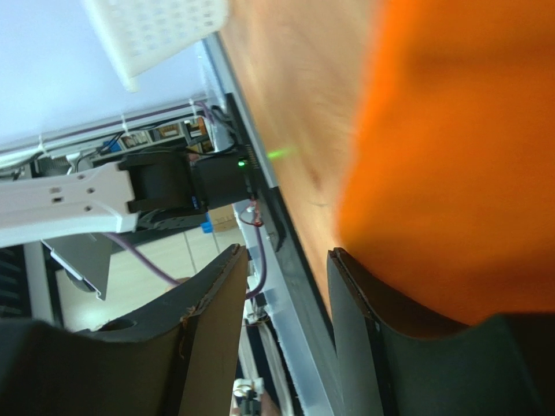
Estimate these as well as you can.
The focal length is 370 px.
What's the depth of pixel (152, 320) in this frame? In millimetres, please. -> 75
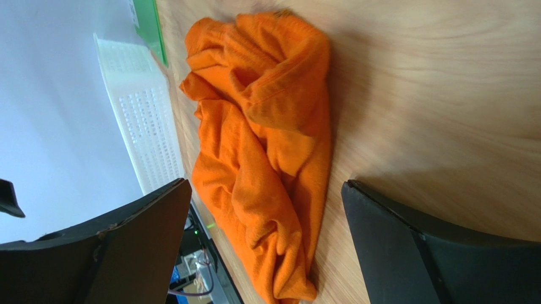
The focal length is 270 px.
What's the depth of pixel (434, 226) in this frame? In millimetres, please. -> 79
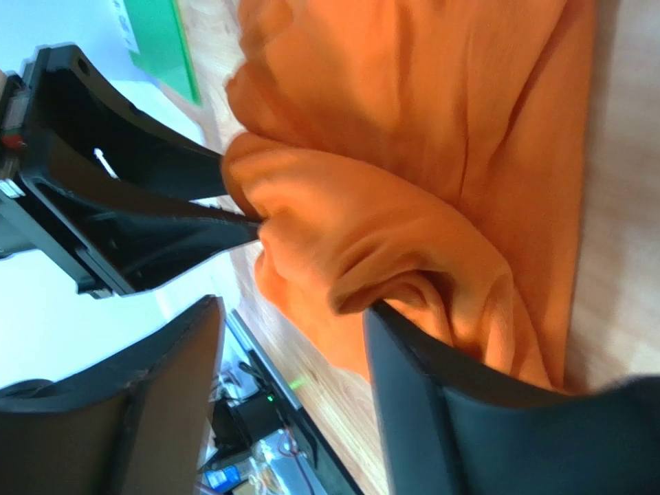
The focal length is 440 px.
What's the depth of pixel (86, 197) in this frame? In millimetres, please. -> 168
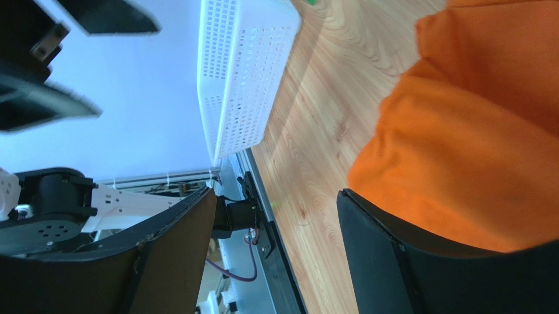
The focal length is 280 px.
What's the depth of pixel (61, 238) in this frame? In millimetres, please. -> 409
